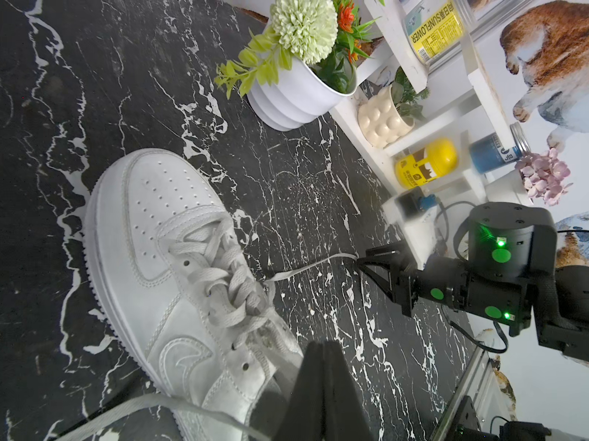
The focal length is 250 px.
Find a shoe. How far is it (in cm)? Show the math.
Position in the image: (197, 323)
Endpoints: (106, 170), (256, 408)
Apparent size = √((256 − 106)² + (408 − 170)²) = 281 px
Actual size ≈ 19.1 cm
Depth = focal length × actual size ÷ apparent size = 250 × 19.1 ÷ 281 = 17.0 cm
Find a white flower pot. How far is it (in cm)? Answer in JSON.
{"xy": [506, 189], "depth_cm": 45.4}
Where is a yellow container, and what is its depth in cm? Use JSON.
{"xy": [430, 162], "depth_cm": 51.2}
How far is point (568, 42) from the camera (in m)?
0.533
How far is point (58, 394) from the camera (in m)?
0.161
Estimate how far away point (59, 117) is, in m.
0.202
